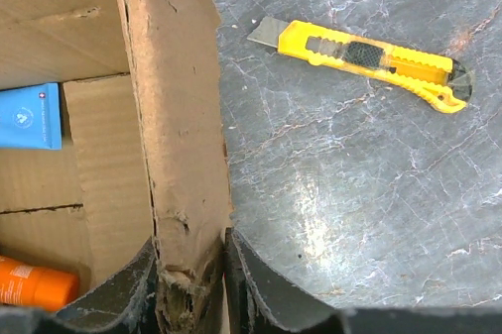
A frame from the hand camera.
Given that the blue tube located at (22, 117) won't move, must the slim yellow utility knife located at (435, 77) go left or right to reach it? Left.
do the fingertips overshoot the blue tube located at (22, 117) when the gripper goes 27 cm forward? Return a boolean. True
